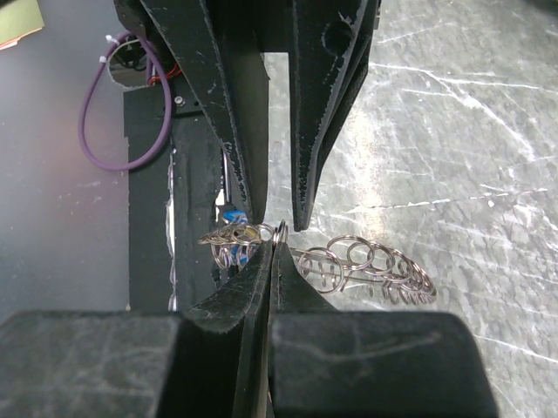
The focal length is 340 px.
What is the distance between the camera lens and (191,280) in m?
0.383

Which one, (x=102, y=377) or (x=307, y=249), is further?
(x=307, y=249)

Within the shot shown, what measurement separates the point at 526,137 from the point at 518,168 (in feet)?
0.128

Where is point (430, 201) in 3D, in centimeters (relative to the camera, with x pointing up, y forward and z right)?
(0.6, 37.6, 15.9)

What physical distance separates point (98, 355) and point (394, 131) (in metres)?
0.408

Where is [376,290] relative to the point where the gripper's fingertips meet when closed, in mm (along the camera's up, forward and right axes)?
(-69, 212, 101)

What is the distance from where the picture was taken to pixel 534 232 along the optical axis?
1.169ft

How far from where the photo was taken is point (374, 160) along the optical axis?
0.394 metres

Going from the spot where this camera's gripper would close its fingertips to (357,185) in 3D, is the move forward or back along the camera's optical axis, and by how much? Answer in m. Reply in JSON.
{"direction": "forward", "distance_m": 0.240}

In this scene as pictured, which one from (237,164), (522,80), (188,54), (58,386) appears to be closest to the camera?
(58,386)

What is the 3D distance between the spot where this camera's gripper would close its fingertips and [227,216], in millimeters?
253

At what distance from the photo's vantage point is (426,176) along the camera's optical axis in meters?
0.383

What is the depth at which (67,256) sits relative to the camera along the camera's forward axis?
15.96 inches

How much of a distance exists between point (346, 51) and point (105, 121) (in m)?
0.433

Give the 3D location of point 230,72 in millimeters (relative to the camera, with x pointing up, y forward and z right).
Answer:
(45, 113, -18)

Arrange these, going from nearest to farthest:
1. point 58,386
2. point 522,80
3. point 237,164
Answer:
point 58,386
point 237,164
point 522,80

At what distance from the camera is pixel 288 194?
39.6cm

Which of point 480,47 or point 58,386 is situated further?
point 480,47

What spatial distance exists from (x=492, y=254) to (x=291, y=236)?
0.212 metres

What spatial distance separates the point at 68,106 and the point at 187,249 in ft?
0.867

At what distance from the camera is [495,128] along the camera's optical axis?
15.21 inches

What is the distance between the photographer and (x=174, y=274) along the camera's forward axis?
385mm

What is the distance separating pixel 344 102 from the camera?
111 millimetres

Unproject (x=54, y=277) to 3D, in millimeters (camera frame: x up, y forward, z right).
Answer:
(-83, 401, -273)

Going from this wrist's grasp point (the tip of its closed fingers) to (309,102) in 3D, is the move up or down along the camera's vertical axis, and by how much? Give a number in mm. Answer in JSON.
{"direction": "up", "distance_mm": 51}

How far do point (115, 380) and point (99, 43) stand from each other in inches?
22.05
